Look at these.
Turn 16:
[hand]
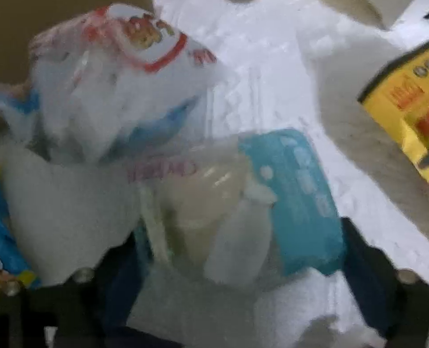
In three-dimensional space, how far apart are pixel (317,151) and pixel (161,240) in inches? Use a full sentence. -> Going straight from pixel (317,151) to pixel (161,240) covers 3.9 inches.
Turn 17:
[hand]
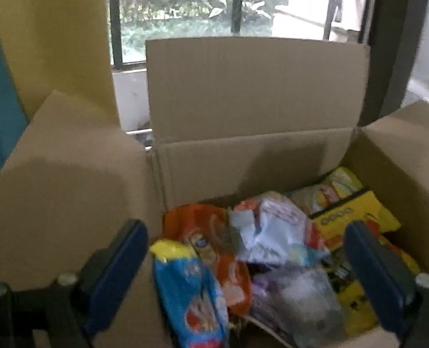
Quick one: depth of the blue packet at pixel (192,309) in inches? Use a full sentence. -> The picture puts the blue packet at pixel (192,309) at a depth of 6.3 inches.
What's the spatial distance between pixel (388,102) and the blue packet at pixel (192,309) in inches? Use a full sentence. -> The real-world distance between pixel (388,102) and the blue packet at pixel (192,309) is approximately 13.7 inches.
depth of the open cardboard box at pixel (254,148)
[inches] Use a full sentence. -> Relative to the camera, the open cardboard box at pixel (254,148) sits at a depth of 12.3 inches.
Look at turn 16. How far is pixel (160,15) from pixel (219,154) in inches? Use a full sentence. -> Taking depth into account, pixel (160,15) and pixel (219,154) are 6.7 inches apart.
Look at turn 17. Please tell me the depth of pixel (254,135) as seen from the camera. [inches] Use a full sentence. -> The depth of pixel (254,135) is 11.9 inches.
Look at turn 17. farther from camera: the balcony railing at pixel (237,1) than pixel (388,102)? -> yes
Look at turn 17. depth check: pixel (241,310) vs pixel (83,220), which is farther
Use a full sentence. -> As for pixel (241,310) and pixel (83,220), the farther away is pixel (241,310).
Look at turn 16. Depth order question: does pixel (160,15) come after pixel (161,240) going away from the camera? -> yes
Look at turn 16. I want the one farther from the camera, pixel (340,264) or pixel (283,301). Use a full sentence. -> In terms of distance to the camera, between pixel (340,264) and pixel (283,301) the larger belongs to pixel (283,301).
